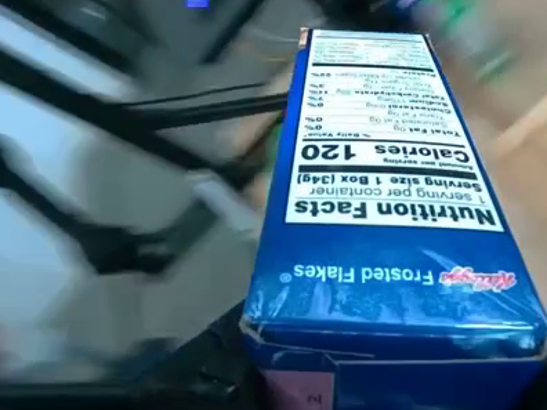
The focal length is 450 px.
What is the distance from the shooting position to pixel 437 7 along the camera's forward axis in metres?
0.552

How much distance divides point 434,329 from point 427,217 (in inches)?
0.92

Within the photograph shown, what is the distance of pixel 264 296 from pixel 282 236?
0.012 meters

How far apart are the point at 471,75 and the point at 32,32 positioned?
3036 mm

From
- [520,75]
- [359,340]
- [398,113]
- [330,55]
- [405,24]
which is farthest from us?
[405,24]

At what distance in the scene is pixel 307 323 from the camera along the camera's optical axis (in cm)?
6.1

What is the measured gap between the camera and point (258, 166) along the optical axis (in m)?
0.855

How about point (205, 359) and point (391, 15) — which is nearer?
point (205, 359)

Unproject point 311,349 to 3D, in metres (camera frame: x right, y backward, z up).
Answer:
(0.005, -0.061, -0.020)

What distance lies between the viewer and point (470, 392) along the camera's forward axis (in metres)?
0.062

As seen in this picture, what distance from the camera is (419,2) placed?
0.554 meters

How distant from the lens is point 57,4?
2.922 meters

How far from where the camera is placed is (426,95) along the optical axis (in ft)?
0.364

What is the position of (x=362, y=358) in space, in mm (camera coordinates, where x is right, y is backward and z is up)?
(12, -60, -21)

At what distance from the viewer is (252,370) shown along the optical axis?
0.065 meters

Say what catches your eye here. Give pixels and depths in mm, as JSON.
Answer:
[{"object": "narrow nutrition panel", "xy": [397, 170], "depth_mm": 86}]

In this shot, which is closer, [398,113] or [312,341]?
[312,341]
